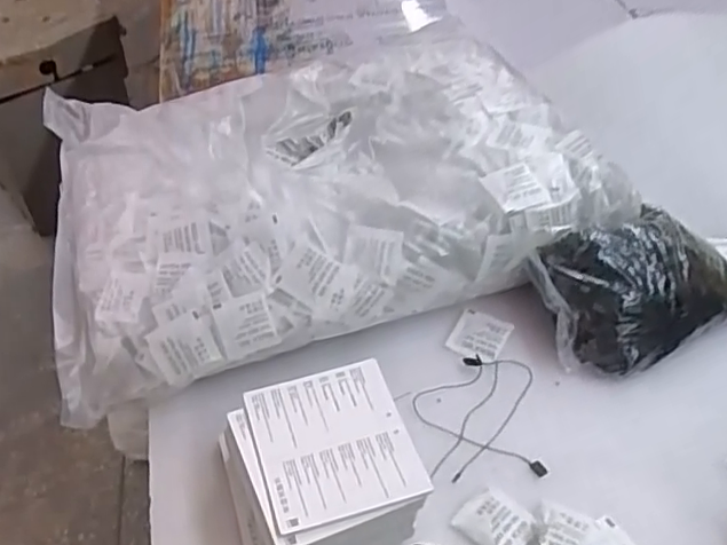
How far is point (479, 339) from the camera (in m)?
0.53
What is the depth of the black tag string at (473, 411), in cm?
49.0
